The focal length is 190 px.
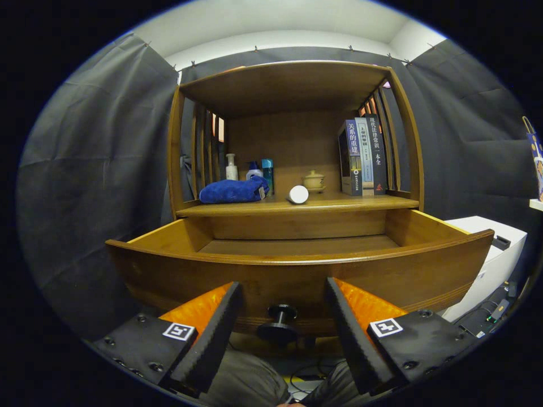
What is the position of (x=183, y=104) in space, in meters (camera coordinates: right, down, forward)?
(-0.269, -0.342, 0.436)

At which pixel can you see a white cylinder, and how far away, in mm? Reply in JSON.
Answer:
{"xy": [297, 194], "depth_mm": 422}

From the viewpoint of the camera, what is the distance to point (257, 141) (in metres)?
0.782

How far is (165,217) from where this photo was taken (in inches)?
41.68

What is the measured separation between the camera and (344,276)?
144 mm

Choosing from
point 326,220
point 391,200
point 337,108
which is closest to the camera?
point 391,200

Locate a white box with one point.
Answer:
(493, 254)

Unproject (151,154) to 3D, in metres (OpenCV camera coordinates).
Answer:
(-0.748, -0.357, 0.937)

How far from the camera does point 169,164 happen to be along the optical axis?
1.408ft

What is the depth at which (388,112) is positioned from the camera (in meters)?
0.410

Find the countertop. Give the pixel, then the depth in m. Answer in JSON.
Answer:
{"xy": [255, 208], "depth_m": 0.421}

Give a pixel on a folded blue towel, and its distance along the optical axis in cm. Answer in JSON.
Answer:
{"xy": [233, 190], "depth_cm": 53.9}

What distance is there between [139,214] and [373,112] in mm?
1239

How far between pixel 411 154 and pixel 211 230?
62.0 cm

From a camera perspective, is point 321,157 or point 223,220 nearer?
point 223,220

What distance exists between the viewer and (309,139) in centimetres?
73.4

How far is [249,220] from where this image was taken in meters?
0.539

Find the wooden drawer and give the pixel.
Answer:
[301, 277]

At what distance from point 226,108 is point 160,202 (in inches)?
31.12

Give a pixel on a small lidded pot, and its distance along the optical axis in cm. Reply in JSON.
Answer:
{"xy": [314, 181], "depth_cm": 65.3}

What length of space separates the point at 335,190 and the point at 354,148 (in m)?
0.288

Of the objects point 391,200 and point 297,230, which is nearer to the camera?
point 391,200

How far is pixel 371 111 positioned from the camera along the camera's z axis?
51.6cm
